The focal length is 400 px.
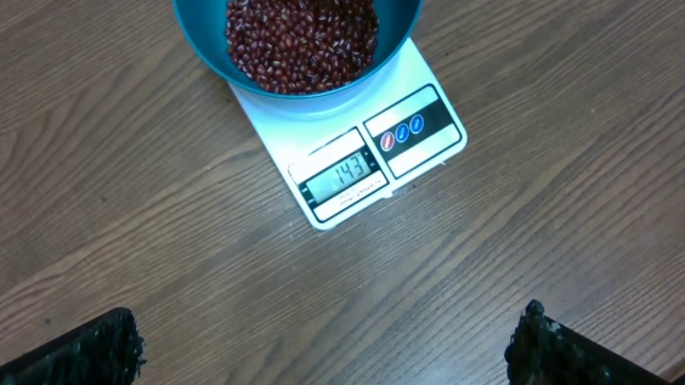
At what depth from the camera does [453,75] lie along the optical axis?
14.04 inches

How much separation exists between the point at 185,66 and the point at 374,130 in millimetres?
183

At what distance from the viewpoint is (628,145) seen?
13.97 inches

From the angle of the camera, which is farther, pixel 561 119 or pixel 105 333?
pixel 561 119

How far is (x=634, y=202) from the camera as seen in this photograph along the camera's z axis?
351mm

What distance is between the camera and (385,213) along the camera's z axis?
13.66 inches

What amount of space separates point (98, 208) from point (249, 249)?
140mm

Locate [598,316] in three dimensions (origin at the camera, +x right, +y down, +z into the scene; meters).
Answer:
(0.221, 0.107, 0.344)

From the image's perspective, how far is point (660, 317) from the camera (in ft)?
1.130

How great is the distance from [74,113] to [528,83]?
412mm

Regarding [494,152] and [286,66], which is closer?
[286,66]

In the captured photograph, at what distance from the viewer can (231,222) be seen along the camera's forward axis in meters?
0.344

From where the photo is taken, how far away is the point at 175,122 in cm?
35.0

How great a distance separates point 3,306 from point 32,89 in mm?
196

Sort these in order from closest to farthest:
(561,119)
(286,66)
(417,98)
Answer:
(286,66) → (417,98) → (561,119)

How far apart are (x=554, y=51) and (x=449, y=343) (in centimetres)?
27.7

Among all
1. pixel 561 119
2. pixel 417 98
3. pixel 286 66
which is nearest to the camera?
pixel 286 66

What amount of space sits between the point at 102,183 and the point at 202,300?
137 millimetres

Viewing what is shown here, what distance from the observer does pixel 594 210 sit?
0.350 metres

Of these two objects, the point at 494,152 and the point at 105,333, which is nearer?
the point at 105,333

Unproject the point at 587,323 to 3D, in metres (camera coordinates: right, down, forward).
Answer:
(0.211, 0.113, 0.343)

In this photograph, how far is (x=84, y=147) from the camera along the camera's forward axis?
34.7 cm

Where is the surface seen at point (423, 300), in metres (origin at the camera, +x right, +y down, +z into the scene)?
(0.069, 0.093, 0.342)
